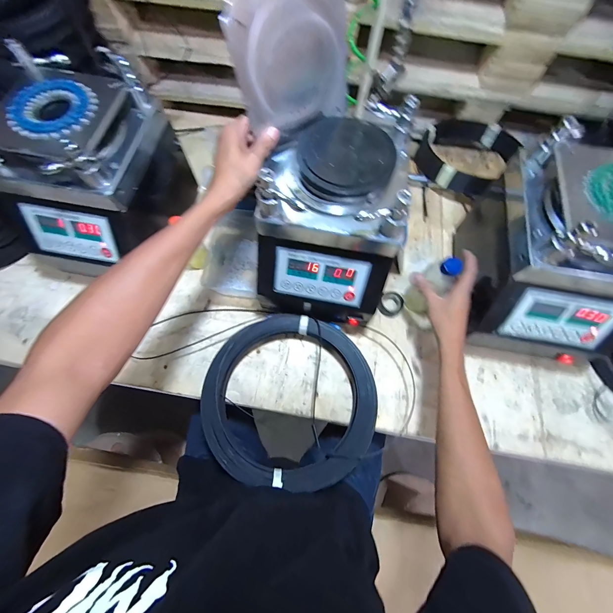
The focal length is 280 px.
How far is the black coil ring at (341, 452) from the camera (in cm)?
51.5
